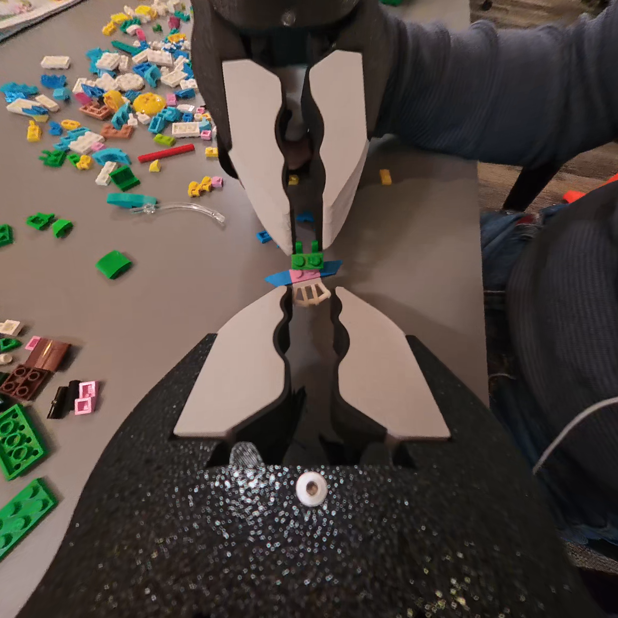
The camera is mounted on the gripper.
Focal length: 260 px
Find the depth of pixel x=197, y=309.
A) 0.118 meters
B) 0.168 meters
B
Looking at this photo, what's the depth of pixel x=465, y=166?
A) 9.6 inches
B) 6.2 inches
A
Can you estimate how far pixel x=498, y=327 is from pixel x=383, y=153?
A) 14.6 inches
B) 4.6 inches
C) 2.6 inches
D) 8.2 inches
D
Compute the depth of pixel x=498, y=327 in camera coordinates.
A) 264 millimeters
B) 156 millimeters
A
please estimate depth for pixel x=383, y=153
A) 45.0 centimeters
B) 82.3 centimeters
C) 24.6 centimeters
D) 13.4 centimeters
C
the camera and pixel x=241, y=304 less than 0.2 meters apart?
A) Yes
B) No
A
